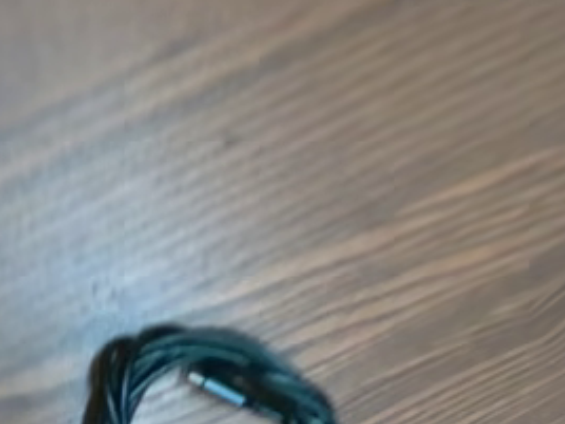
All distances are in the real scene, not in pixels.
**From the spot at (422, 68), how far is the spot at (372, 205)?**
About 3.5 inches apart.

**Depth reading at the spot at (251, 176)?**
Estimated at 13.2 inches.

**What is the depth value of the spot at (294, 406)?**
The depth is 11.9 inches.

